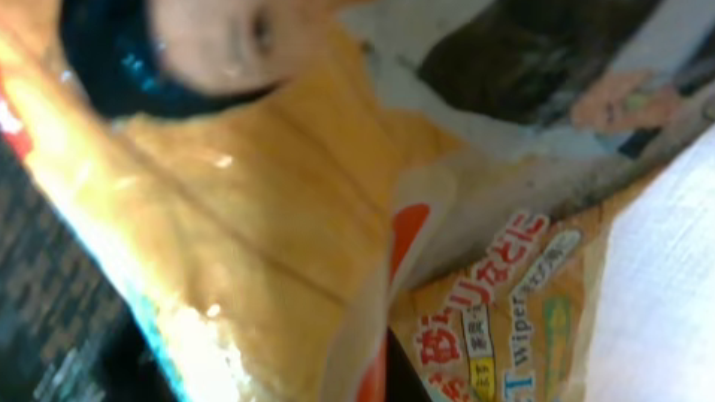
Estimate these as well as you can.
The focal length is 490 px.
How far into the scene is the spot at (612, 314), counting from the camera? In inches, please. 9.6
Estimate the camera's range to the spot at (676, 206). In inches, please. 7.8
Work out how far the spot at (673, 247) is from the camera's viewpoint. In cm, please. 20.7
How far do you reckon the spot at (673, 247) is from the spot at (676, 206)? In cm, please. 1.9
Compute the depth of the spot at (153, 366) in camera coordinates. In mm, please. 375
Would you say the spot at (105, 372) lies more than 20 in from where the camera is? No.
